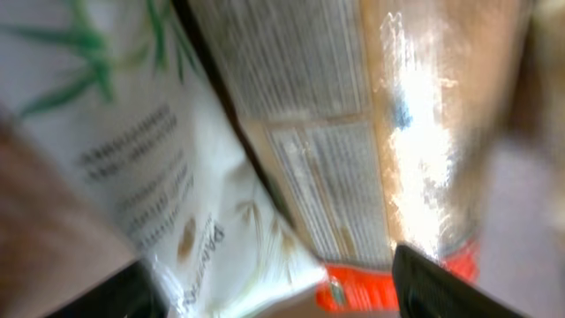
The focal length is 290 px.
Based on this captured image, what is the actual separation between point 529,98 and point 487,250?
0.100 metres

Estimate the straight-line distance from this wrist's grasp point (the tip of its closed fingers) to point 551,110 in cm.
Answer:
12.2

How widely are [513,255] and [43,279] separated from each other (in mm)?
290

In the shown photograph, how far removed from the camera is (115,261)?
0.169 m

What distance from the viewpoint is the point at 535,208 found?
0.486 feet

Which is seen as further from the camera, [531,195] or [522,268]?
[522,268]

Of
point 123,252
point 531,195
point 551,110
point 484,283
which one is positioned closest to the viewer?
point 551,110

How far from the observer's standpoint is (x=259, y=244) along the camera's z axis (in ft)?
0.415

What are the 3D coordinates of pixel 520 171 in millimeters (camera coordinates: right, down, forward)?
(111, 6, 133)

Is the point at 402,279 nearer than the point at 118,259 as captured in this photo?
Yes

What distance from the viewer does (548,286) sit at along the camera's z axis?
0.194m

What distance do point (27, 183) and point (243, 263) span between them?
10.7 cm

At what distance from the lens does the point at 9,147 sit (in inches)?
4.70

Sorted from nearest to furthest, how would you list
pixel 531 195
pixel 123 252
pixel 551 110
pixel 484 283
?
1. pixel 551 110
2. pixel 531 195
3. pixel 123 252
4. pixel 484 283

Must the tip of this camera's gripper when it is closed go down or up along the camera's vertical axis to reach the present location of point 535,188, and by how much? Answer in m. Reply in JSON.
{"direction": "up", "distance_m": 0.020}

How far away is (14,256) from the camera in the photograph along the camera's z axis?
0.534ft

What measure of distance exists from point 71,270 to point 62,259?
12 mm

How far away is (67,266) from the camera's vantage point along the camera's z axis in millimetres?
170

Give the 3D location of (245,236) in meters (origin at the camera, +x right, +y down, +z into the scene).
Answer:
(-0.016, 0.033, 0.123)

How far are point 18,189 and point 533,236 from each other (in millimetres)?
269

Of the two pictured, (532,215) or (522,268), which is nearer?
(532,215)

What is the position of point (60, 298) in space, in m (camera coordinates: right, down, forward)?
(-0.150, 0.093, 0.191)

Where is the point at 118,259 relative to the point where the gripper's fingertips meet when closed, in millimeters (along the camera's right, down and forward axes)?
(-96, 25, 72)

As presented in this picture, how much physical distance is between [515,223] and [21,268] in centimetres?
28.5

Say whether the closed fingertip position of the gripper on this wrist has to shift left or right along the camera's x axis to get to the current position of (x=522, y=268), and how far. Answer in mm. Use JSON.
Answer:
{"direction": "right", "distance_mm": 152}

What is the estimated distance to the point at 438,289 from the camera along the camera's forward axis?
0.225 feet

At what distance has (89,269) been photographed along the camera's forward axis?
0.564 feet
